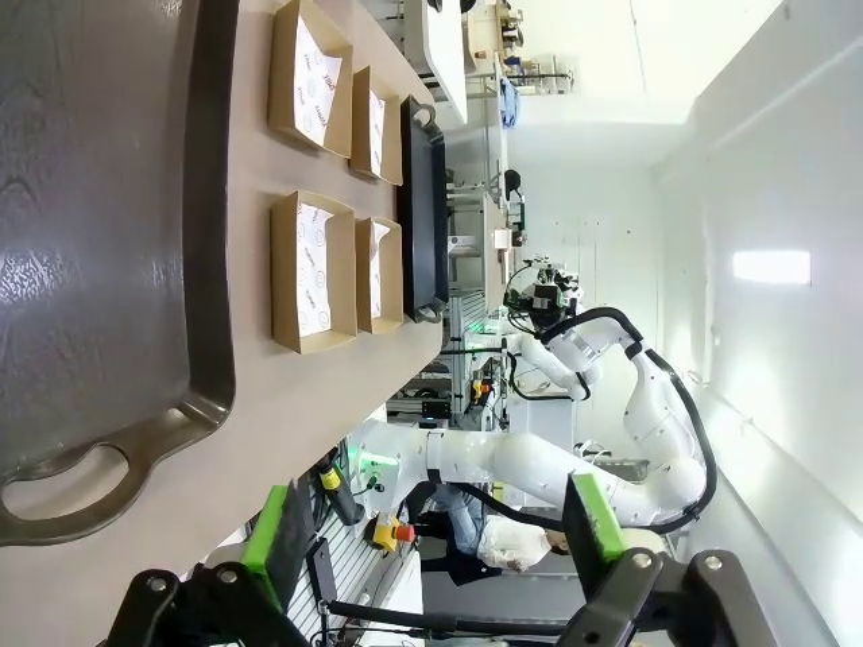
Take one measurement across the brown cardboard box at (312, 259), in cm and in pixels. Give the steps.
Real span ~ 15.7 cm
Opposite edges: (311, 193), (315, 350)
Apparent span = sqrt((315 - 311)**2 + (350 - 193)**2) = 157 px
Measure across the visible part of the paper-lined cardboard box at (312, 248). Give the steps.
Real span ~ 15.8 cm
Opposite edges: (312, 194), (314, 350)
Apparent span = sqrt((314 - 312)**2 + (350 - 194)**2) = 156 px
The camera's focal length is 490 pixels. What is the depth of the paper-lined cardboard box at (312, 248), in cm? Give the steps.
Distance = focal length * real span / apparent span = 490 * 15.8 / 156 = 49.6 cm
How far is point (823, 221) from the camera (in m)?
1.992
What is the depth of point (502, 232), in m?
2.822
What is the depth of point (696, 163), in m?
3.702
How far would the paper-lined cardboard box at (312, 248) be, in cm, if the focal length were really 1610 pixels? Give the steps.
Distance = focal length * real span / apparent span = 1610 * 15.8 / 156 = 163.1 cm
